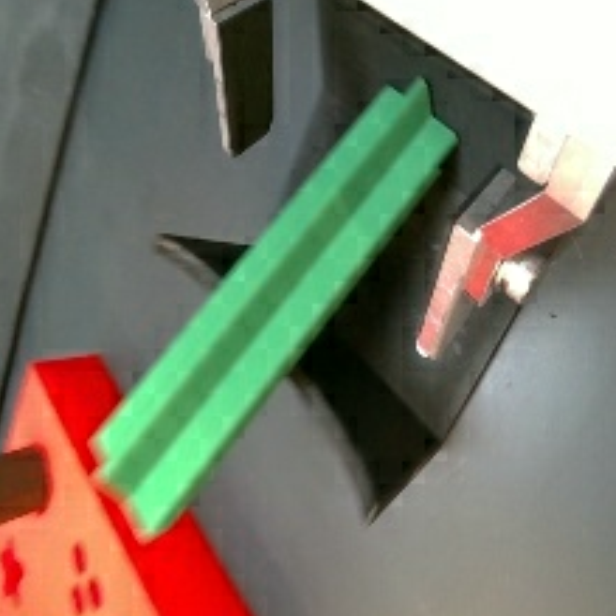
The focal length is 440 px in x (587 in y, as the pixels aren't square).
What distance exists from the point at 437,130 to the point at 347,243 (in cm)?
5.0

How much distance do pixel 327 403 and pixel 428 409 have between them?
0.06 meters

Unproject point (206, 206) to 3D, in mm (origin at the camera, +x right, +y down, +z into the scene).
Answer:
(-62, -47, 271)

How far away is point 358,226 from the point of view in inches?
6.29

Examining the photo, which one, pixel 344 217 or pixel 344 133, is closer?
pixel 344 217

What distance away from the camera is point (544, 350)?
17.4 centimetres

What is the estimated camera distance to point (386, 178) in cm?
16.5

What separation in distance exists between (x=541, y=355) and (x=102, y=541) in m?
0.24

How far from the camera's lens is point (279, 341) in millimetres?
149

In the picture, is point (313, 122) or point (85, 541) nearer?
point (313, 122)

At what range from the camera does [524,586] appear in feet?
0.59

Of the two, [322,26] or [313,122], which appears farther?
[313,122]

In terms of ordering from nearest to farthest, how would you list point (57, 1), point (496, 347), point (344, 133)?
point (496, 347) → point (344, 133) → point (57, 1)

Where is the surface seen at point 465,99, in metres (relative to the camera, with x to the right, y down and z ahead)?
(0.056, -0.056, 0.157)

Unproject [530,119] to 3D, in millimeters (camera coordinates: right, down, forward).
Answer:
(72, -46, 142)

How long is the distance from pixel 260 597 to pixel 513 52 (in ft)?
0.82

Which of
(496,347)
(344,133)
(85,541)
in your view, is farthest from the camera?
(85,541)

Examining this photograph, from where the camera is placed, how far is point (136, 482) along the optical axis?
0.452 ft

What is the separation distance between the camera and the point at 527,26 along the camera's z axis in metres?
0.06

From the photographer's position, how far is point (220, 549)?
0.884 feet

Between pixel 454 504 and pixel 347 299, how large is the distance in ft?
0.28

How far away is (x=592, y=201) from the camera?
8.9 centimetres

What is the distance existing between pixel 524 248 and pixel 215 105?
212 millimetres
